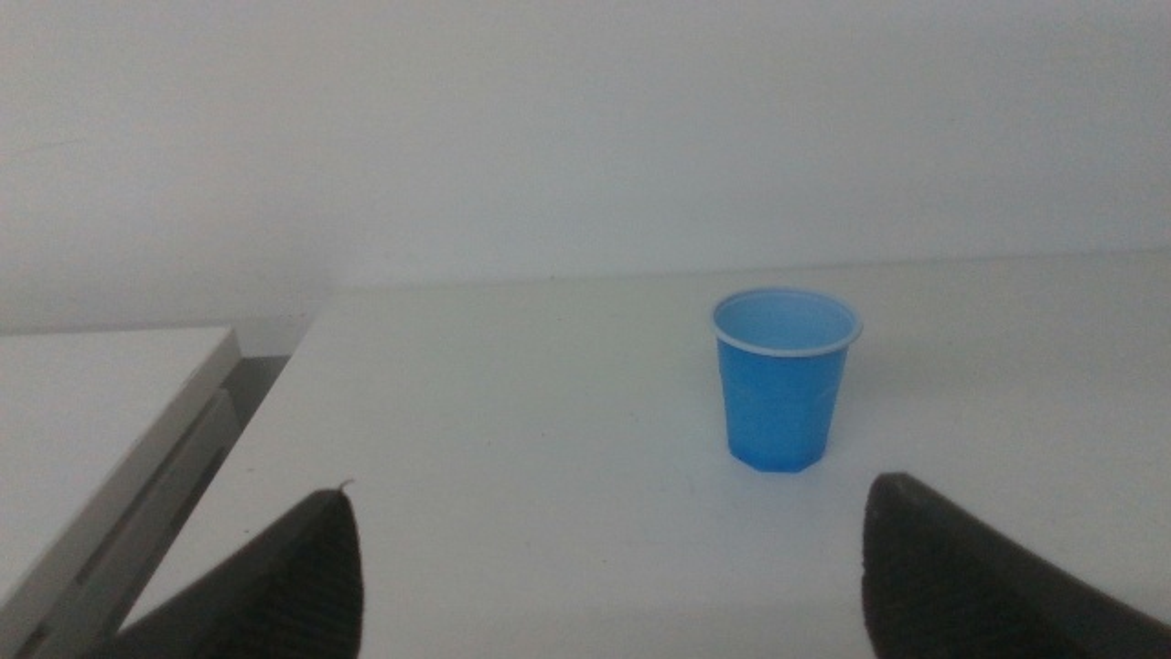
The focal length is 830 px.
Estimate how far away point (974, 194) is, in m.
0.618
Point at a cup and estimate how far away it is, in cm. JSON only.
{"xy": [787, 328], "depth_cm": 42.5}
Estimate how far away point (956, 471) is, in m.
0.405
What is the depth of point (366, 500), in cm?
41.0
